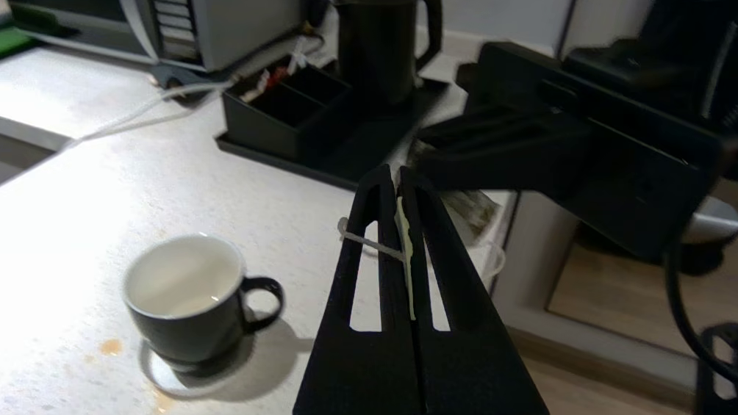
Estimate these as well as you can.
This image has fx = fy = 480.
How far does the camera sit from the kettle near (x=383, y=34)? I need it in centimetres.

64.8

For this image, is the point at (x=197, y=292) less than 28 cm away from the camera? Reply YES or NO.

NO

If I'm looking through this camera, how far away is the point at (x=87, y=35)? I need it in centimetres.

84.4

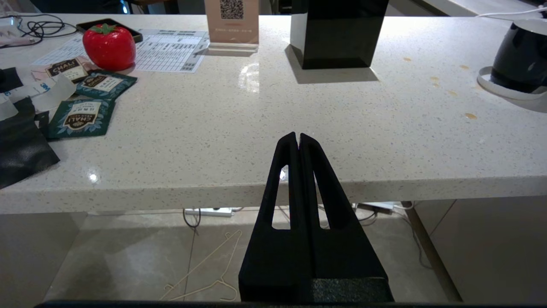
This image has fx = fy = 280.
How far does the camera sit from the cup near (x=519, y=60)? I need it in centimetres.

43.4

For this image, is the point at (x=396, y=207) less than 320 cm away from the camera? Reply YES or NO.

YES

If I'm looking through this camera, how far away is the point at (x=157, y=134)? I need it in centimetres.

36.4

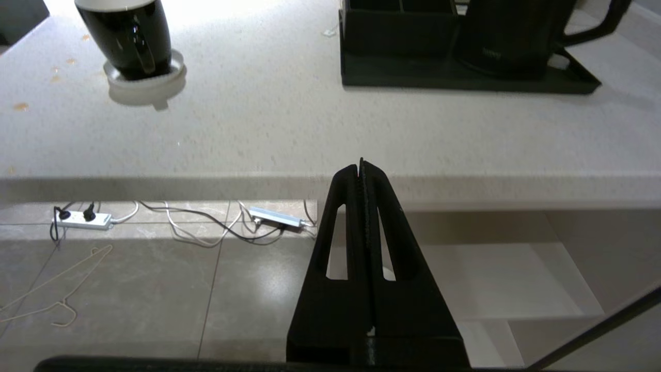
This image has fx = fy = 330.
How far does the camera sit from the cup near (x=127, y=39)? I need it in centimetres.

38.4

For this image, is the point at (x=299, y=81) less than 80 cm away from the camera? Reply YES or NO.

YES

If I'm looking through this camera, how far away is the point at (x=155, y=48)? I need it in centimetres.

40.9

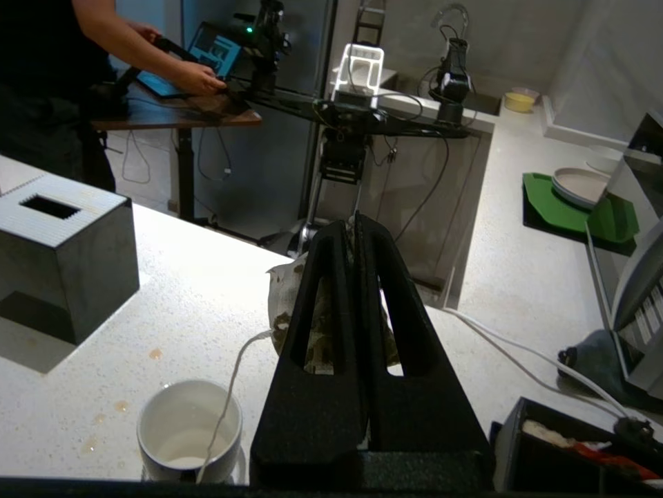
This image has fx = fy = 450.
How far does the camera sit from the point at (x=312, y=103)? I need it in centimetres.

148.6

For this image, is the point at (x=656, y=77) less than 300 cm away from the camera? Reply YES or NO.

YES

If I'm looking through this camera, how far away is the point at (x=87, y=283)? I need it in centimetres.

53.2

